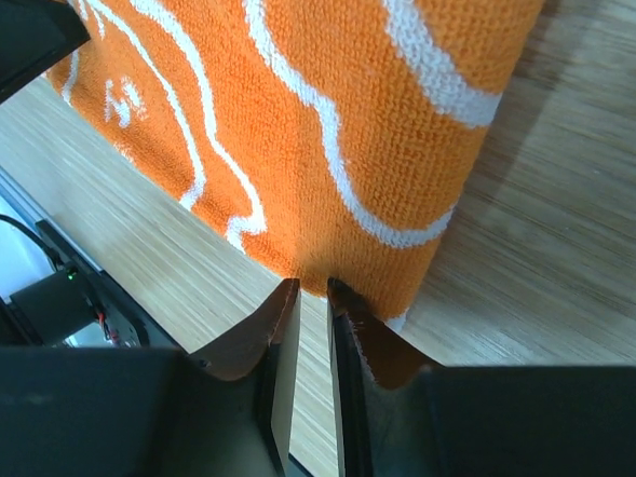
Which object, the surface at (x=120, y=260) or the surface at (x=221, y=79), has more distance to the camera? the surface at (x=120, y=260)
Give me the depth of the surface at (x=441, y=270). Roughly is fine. ~12 centimetres
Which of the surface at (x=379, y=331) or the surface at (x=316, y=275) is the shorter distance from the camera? the surface at (x=379, y=331)
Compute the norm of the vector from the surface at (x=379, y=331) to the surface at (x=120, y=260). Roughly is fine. ~30 centimetres
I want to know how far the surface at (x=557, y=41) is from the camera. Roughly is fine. ~7 centimetres
